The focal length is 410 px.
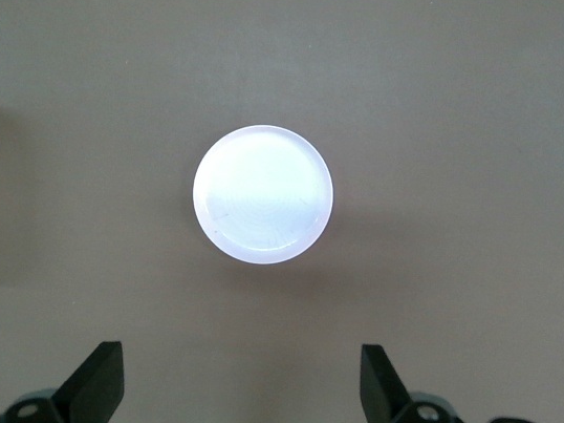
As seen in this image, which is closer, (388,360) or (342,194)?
(388,360)

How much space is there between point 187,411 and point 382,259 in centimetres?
37.0

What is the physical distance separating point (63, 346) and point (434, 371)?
0.547 metres

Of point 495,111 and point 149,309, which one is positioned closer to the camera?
point 495,111

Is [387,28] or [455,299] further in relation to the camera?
[455,299]

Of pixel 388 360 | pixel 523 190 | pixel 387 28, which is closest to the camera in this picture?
pixel 388 360

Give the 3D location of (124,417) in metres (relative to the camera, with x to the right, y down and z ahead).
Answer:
(-0.241, 0.314, 0.613)

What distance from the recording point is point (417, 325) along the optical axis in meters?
0.578

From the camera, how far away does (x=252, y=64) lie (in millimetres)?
521

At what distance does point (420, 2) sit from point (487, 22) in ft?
0.289

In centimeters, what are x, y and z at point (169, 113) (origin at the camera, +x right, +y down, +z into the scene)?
(-15.0, -13.0, 53.3)

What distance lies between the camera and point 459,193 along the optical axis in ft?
1.791

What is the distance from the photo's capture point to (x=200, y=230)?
561 mm

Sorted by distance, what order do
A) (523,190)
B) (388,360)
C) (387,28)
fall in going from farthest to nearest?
1. (523,190)
2. (387,28)
3. (388,360)

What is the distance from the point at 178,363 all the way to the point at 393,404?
0.542 metres

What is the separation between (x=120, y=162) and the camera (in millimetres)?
546

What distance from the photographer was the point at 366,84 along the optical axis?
0.523 metres

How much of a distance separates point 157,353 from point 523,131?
0.591 metres

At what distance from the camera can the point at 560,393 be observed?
0.592 metres

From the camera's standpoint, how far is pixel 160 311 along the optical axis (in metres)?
0.583

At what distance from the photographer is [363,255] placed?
1.847 feet

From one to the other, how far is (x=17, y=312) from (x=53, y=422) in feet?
1.951

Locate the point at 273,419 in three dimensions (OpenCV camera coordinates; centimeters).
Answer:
(-1.4, 31.1, 60.8)
